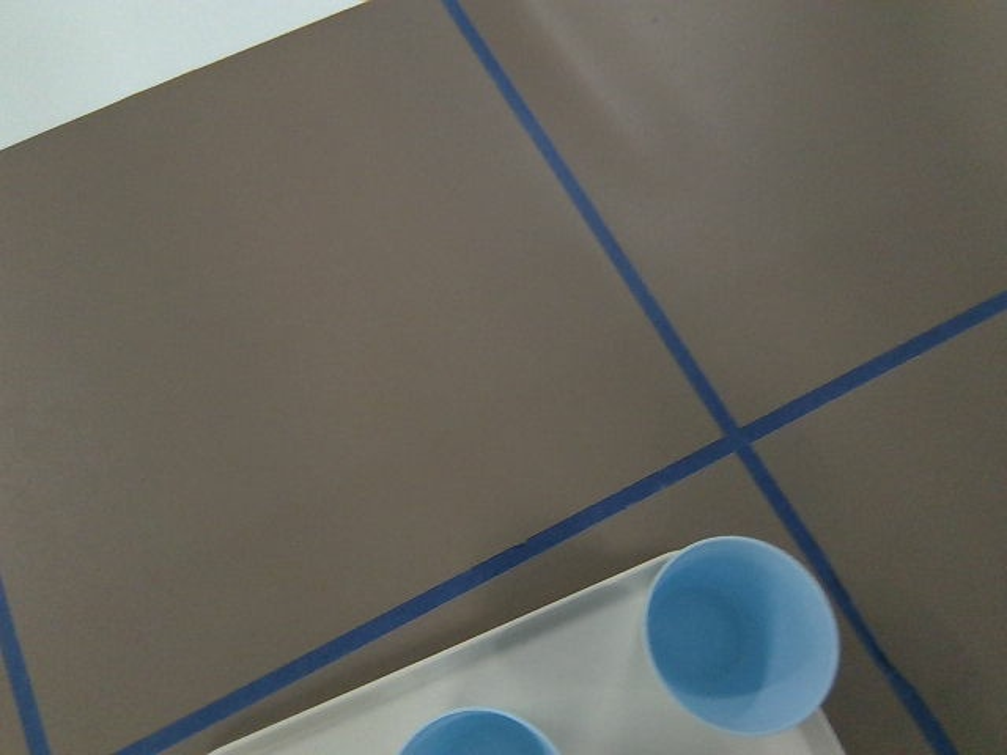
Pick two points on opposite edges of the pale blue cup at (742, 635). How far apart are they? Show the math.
Actual span ≈ 7.9 cm
Edges: (645, 635), (837, 635)
Span in the image = 837 - 645 = 192 px
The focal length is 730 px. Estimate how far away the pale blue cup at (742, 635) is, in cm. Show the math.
Depth = focal length · actual span / span in the image = 730 · 7.9 / 192 = 30.0 cm
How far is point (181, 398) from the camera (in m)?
0.352
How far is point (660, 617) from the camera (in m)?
0.321
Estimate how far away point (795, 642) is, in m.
0.309
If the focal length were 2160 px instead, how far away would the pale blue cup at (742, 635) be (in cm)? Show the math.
Depth = focal length · actual span / span in the image = 2160 · 7.9 / 192 = 88.9 cm
